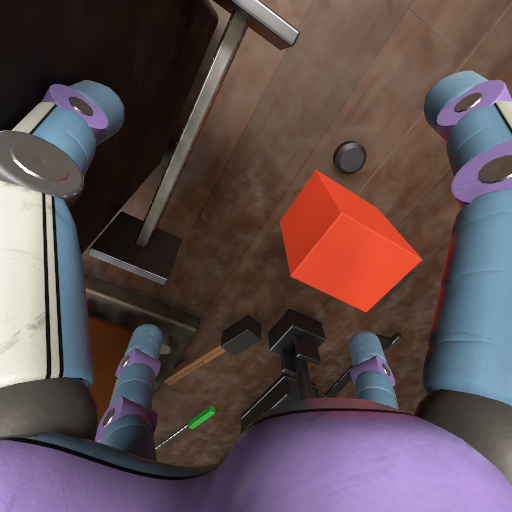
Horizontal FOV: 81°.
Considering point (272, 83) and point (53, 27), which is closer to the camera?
point (53, 27)

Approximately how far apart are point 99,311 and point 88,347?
66.8cm

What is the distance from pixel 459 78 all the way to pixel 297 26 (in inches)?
15.96

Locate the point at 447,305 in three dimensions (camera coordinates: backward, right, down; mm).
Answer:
(-61, 40, 10)

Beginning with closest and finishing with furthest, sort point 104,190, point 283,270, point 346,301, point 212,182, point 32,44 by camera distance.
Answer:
point 32,44 < point 104,190 < point 346,301 < point 212,182 < point 283,270

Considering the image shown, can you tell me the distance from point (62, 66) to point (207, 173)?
43.5 cm

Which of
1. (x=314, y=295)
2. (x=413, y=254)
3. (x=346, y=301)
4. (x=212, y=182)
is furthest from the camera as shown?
(x=314, y=295)

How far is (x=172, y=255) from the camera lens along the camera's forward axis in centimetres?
34.3

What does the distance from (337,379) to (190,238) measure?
618mm

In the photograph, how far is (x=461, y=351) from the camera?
0.053 metres

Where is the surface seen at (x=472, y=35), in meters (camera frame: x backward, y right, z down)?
(-0.433, 0.316, -0.321)

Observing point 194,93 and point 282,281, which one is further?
point 282,281

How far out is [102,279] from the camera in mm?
660

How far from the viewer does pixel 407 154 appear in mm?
525

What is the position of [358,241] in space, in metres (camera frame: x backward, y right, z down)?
(-0.270, 0.093, -0.013)

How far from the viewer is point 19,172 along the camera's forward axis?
69 millimetres

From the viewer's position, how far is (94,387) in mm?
530

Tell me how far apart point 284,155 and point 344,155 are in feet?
0.333

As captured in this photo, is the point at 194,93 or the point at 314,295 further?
the point at 314,295

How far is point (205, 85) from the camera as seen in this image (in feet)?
0.802

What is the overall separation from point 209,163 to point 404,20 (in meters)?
0.355

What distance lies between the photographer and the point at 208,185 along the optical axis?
0.547m

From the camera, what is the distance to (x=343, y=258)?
0.280 m
